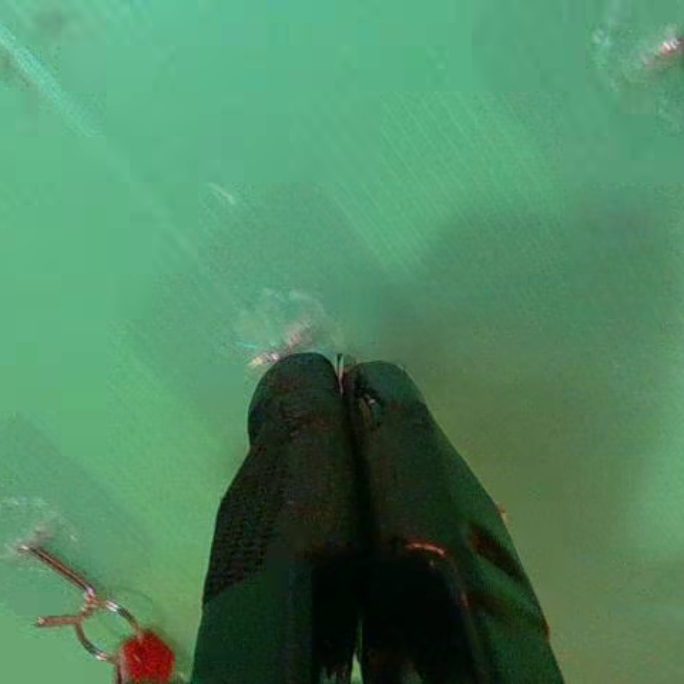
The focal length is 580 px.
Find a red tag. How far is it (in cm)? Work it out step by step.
Pixel: (144, 656)
Edge pixels: (118, 657), (173, 657)
Size in pixels = 173 - 118 = 55 px
Physical size ≈ 1.5 cm
Depth = focal length * physical size / size in pixels = 580 * 1.5 / 55 = 15.8 cm
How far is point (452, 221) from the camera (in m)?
0.106
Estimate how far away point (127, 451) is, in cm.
13.6
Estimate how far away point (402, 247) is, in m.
0.109
